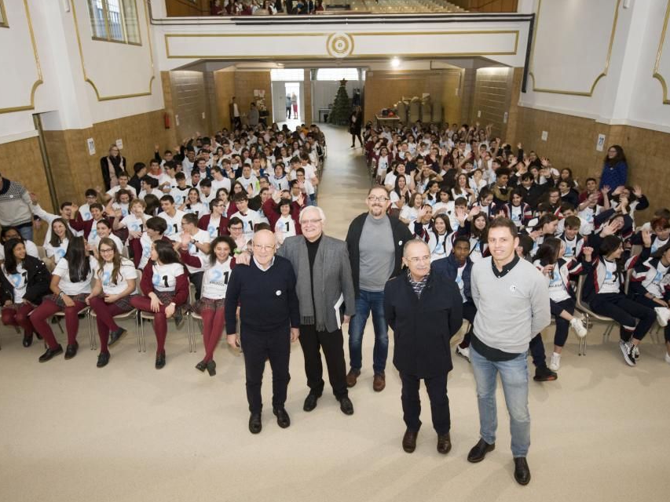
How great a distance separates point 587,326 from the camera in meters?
4.93

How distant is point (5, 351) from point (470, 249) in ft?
16.6

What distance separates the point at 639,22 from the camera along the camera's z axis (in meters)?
7.67

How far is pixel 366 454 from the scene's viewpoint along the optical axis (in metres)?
3.48

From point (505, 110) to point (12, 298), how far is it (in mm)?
12377

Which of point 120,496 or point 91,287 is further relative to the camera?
point 91,287

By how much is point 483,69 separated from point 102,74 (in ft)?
38.8

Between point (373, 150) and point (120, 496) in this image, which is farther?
point (373, 150)

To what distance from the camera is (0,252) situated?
5.08 m

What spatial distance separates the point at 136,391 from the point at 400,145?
8.44 metres

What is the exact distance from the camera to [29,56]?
24.3ft

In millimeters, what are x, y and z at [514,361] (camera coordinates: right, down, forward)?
(1130, 697, 2980)

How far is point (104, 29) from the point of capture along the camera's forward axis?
954cm

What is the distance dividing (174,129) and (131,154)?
9.07 feet

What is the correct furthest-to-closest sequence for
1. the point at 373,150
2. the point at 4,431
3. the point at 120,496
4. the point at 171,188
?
1. the point at 373,150
2. the point at 171,188
3. the point at 4,431
4. the point at 120,496

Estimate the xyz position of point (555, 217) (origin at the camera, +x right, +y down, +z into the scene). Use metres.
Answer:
(2.54, -0.38, 5.44)

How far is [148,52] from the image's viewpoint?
38.7 feet

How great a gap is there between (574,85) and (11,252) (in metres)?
10.1

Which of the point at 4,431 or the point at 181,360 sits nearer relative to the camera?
the point at 4,431

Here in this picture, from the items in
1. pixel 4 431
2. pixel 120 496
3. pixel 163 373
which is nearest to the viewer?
pixel 120 496

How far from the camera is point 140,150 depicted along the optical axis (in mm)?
11393

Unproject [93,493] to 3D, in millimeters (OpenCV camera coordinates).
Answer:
(-1651, 1658, 3156)

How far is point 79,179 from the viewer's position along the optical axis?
8.54 metres
